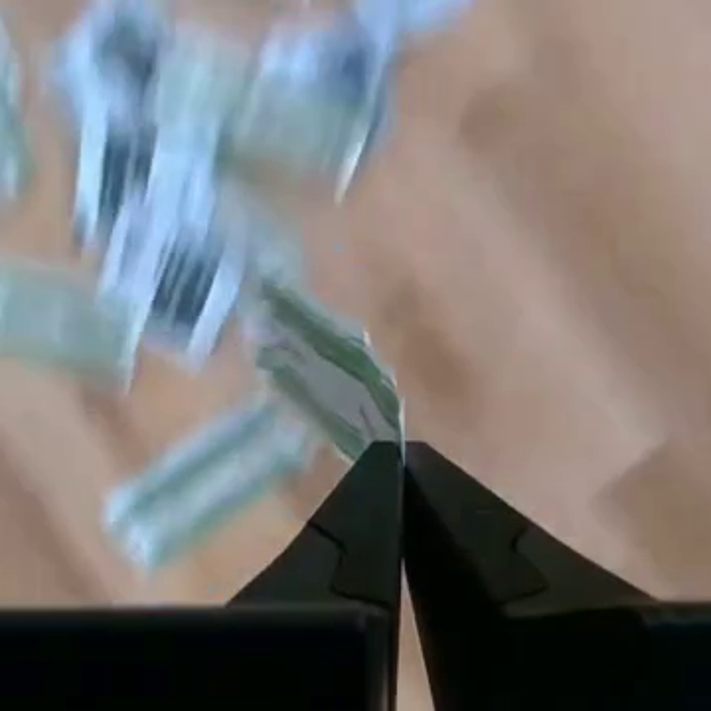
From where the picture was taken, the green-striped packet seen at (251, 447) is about 10 in away.
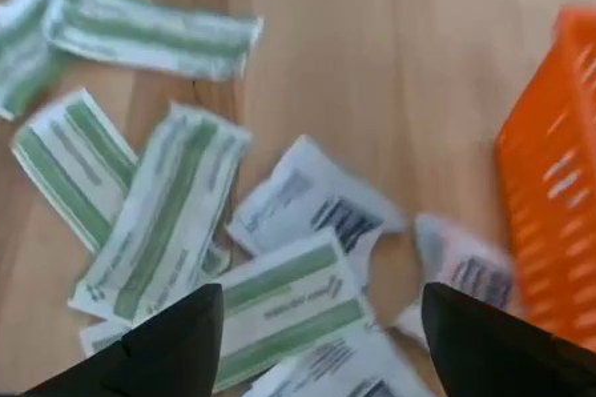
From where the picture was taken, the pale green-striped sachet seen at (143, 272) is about 6 in away.
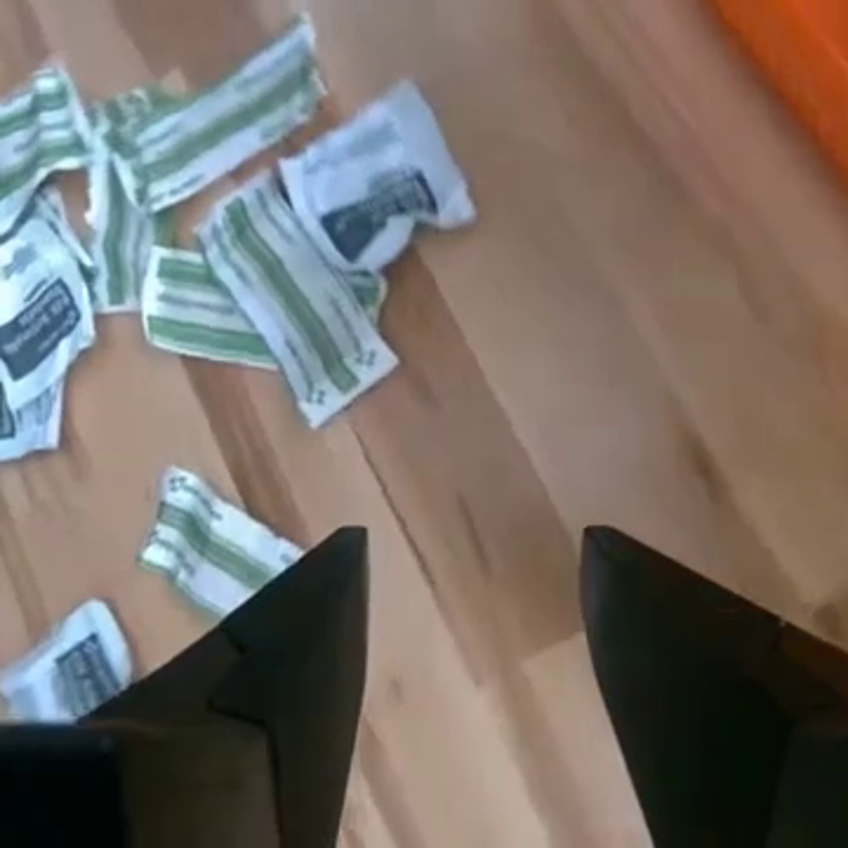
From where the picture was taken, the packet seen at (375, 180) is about 9 in away.
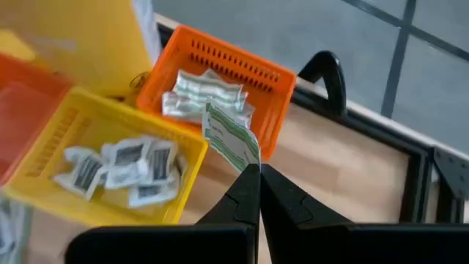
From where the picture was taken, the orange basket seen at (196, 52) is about 12 in away.
